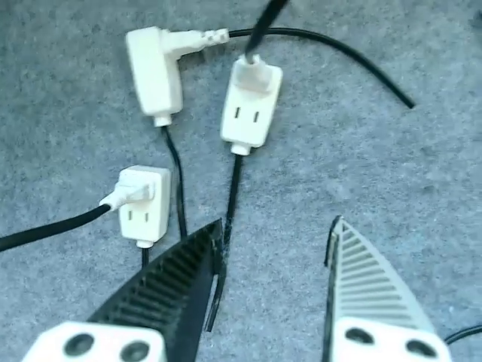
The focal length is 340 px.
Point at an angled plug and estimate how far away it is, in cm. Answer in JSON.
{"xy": [154, 72], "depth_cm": 19.6}
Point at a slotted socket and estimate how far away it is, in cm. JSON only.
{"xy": [251, 102], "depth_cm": 20.0}
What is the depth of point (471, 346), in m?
0.233
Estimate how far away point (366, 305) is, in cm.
8.4
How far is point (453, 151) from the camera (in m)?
0.209
